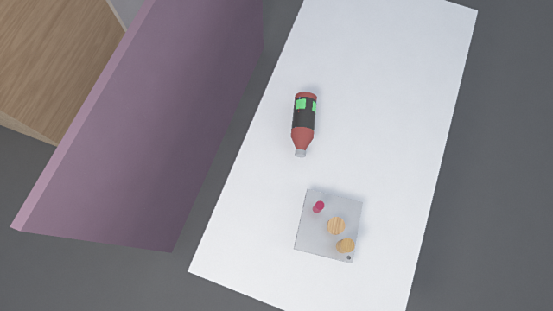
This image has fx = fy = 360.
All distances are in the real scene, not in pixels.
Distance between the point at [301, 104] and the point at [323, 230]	13.2 inches
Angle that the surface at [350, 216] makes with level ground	0 degrees
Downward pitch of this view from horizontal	73 degrees
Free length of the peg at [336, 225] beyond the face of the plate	1.1 inches
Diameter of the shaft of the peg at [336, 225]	1.6 inches
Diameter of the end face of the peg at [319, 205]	0.9 inches
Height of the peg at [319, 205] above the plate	2.3 inches
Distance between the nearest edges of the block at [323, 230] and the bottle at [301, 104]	3.5 inches
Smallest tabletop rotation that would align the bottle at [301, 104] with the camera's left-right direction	84 degrees
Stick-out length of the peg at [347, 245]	2.5 inches
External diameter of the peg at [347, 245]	1.3 inches
